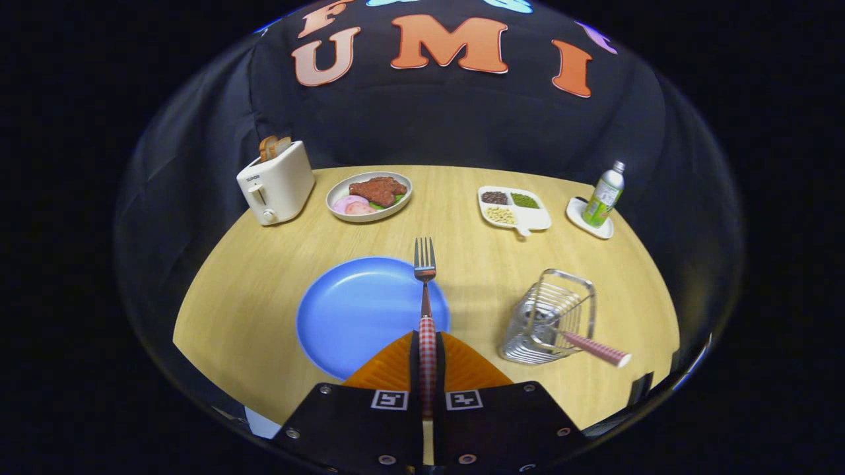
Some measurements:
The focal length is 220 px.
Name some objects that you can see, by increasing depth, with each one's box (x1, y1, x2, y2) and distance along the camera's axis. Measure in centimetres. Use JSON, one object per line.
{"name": "red checkered handle utensil", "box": [419, 317, 437, 418], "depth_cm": 12.6}
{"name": "metal wire basket", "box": [499, 269, 596, 365], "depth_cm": 24.5}
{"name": "blue plate", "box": [296, 257, 450, 380], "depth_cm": 26.9}
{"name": "white toaster", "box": [236, 141, 315, 226], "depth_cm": 35.4}
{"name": "white divided plate", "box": [477, 186, 551, 236], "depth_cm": 39.7}
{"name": "white divided plate", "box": [566, 197, 614, 239], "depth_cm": 44.4}
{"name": "white bowl", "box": [325, 172, 413, 222], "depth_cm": 48.3}

